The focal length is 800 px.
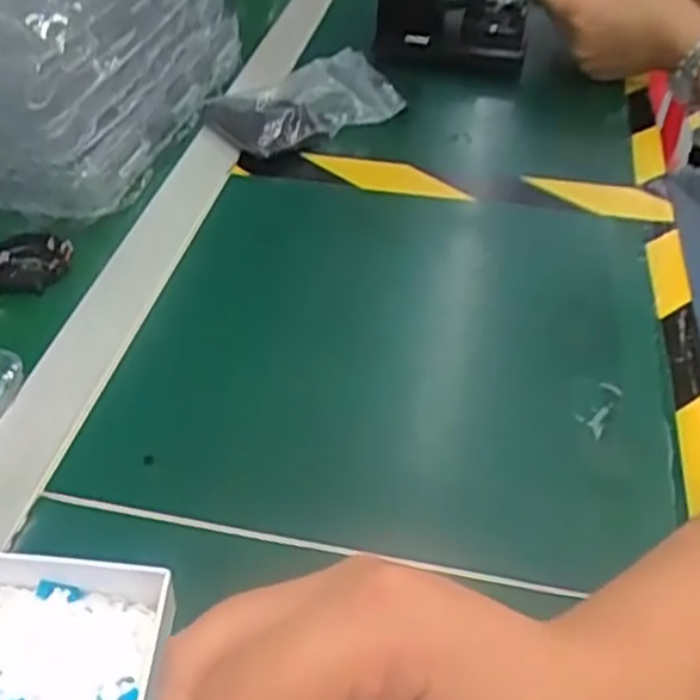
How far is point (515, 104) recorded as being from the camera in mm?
693

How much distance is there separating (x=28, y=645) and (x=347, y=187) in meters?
0.380

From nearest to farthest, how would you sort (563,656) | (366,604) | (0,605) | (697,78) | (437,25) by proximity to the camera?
(366,604) < (563,656) < (0,605) < (697,78) < (437,25)

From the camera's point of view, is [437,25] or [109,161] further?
[437,25]

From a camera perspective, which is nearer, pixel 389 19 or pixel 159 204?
pixel 159 204

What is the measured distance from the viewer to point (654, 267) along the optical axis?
1.630ft

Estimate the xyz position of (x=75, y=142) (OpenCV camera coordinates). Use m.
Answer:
(-0.174, -0.132, 0.510)

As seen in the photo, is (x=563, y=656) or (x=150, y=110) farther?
(x=150, y=110)

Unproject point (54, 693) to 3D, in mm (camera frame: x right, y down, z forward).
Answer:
(-104, 121, 272)

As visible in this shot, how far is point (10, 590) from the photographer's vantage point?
298 millimetres

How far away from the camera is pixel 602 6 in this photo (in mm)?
665

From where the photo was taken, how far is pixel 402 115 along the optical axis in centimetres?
63.0

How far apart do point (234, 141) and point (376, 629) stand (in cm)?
48.7

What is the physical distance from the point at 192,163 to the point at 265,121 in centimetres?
6.0

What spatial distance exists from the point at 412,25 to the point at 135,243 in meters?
0.338

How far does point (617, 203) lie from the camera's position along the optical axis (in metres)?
0.554

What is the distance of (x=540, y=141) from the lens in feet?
2.164

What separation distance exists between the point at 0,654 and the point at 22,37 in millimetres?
345

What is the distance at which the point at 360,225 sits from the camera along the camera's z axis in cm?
55.4

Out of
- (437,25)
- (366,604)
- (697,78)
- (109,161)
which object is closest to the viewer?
(366,604)

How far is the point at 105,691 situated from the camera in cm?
27.3

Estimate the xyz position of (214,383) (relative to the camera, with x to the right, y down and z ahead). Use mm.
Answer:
(-87, 21, 509)
